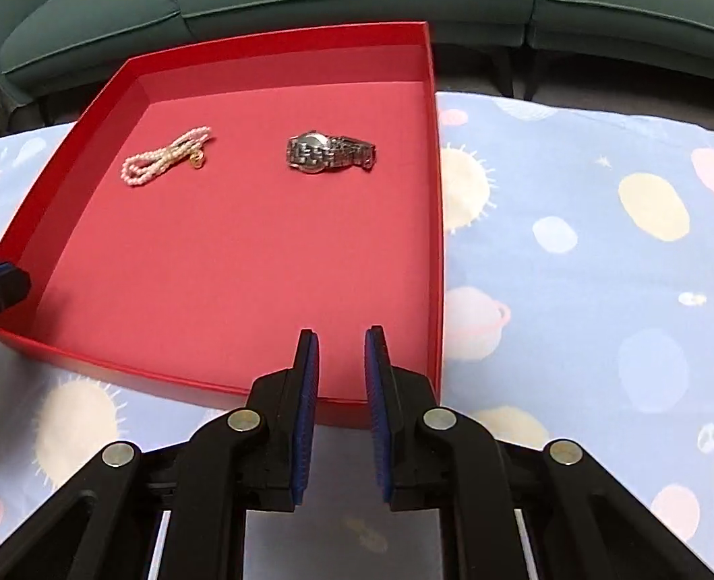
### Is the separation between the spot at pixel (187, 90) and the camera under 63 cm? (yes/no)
Yes.

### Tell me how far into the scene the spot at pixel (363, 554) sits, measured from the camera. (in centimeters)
The spot at pixel (363, 554) sits about 13.5 cm away.

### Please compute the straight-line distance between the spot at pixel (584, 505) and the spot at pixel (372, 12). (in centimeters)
It's about 76.8 cm.

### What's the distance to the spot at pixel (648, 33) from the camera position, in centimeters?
52.1 cm or so.

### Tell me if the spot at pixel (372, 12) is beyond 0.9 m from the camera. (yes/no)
No.

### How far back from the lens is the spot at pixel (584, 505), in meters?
It's roughly 0.056 m from the lens.

